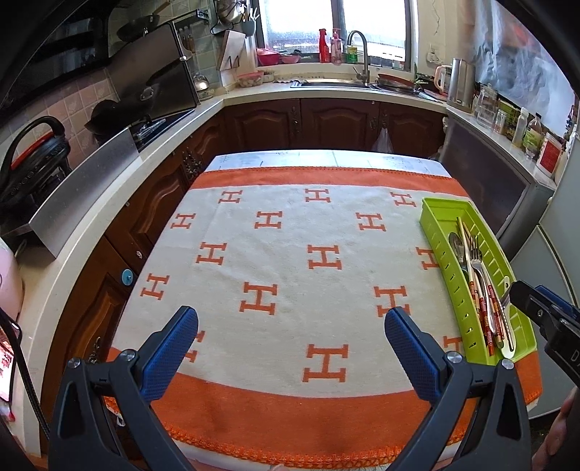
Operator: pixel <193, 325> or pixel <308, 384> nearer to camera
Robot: Pixel <193, 325>
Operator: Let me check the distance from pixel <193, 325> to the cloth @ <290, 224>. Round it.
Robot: 0.28 m
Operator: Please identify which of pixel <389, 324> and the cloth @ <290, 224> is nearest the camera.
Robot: Pixel <389, 324>
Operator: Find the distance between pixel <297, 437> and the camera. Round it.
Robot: 0.16 m
